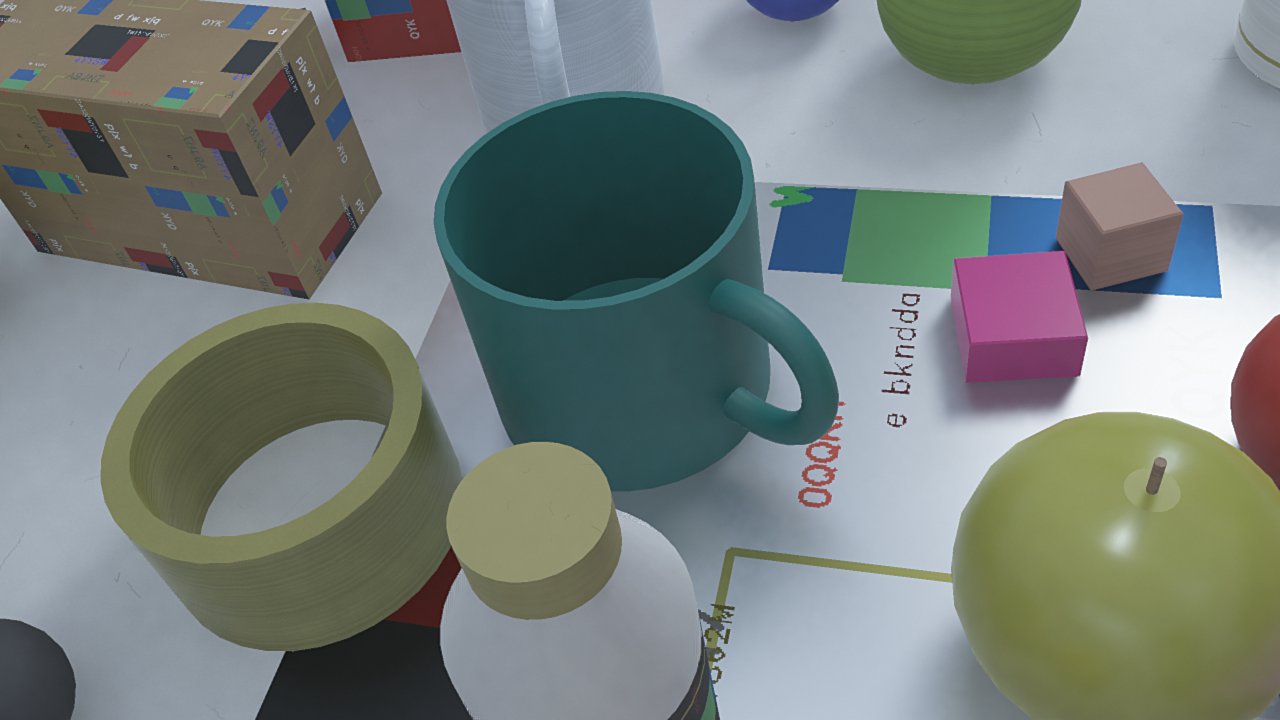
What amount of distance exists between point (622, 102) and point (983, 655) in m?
0.188

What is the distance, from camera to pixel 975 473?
356 mm

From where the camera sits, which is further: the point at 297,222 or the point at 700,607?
the point at 297,222

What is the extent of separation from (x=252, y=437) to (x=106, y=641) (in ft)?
0.247

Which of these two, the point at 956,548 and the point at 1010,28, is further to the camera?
the point at 1010,28

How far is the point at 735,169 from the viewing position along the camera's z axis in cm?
34.8

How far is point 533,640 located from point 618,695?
2.0 cm

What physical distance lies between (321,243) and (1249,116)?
0.340m

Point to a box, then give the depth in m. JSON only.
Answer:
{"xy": [180, 140], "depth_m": 0.396}

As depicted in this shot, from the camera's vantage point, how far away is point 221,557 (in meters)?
0.313

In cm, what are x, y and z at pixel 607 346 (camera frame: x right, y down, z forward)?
(-0.9, -0.4, 31.9)

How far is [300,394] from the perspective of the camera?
1.286 feet

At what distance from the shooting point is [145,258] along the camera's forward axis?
459 millimetres

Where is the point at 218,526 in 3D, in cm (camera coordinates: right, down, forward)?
(-13.2, 5.2, 38.1)

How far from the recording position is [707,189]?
1.228ft

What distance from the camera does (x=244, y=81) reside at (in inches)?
15.39

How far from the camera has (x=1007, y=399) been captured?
37.2 centimetres

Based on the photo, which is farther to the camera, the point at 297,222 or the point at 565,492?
the point at 297,222
